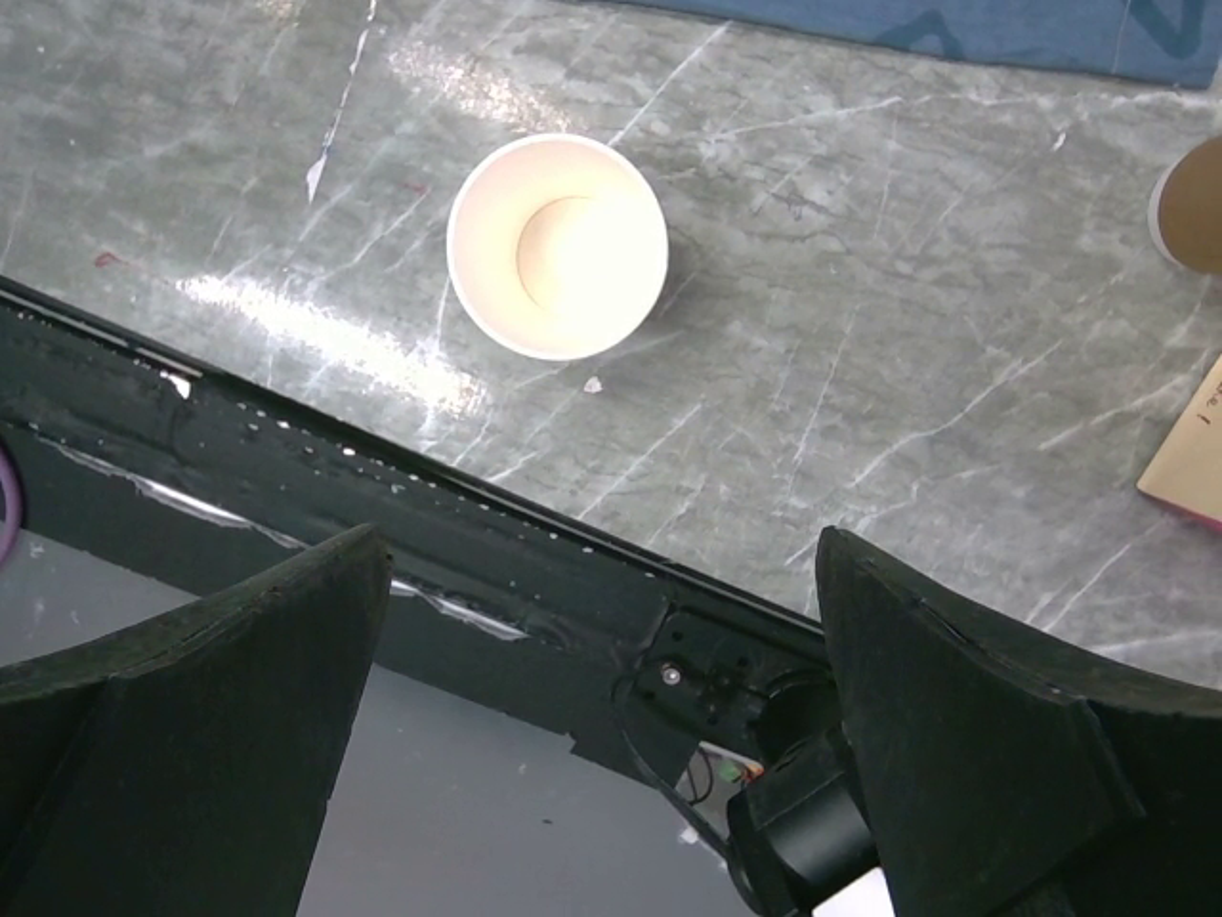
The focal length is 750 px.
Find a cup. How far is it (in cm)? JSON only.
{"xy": [1186, 201], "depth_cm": 34.3}
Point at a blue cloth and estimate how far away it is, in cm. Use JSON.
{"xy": [1135, 39], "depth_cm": 35.6}
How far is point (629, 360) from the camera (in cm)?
39.9
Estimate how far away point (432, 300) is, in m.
0.40
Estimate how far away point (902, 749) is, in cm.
10.3
